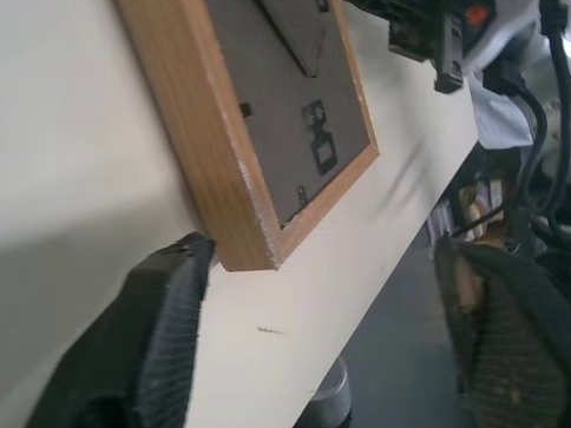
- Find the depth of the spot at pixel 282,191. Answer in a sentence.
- By my estimate, the spot at pixel 282,191 is 15.3cm from the camera.
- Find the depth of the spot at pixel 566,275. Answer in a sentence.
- By my estimate, the spot at pixel 566,275 is 34.3cm from the camera.
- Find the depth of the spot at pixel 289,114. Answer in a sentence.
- By my estimate, the spot at pixel 289,114 is 16.2cm from the camera.
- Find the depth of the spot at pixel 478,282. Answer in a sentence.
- By my estimate, the spot at pixel 478,282 is 8.2cm from the camera.
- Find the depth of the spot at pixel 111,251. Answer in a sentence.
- By my estimate, the spot at pixel 111,251 is 12.2cm from the camera.
